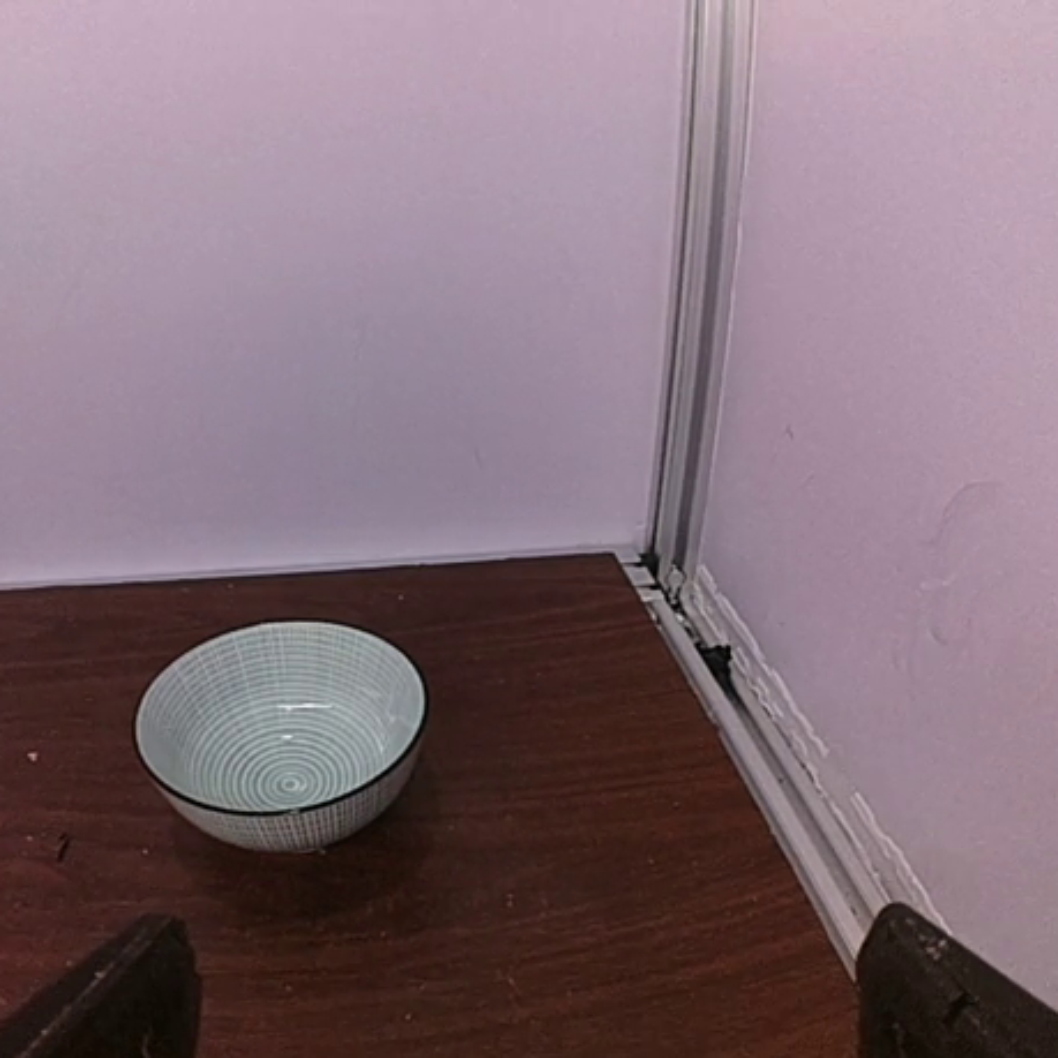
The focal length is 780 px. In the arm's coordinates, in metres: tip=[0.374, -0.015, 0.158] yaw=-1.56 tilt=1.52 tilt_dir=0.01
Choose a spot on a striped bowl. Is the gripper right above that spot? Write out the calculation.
Striped bowl: at (282, 727)
Where the gripper would land: below the picture
Gap right in the picture: about -0.097 m
Gap up in the picture: about 0.187 m
Picture right, in the arm's axes = (cos(yaw), sin(yaw)) = (cos(-1.56), sin(-1.56)) = (0.011, -1.000)
Picture up, in the arm's axes = (-sin(yaw), cos(yaw)) = (1.000, 0.011)
Move = gap right * picture right + gap up * picture up = -0.097 * (0.011, -1.000) + 0.187 * (1.000, 0.011) = (0.186, 0.099) m
Goal = tip + move = (0.374, -0.015) + (0.186, 0.099) = (0.560, 0.084) m
Length of the move = sqrt(0.186^2 + 0.099^2) = 0.211 m
Lined up (within 0.02 m)? 0.211 >= 0.02, so no
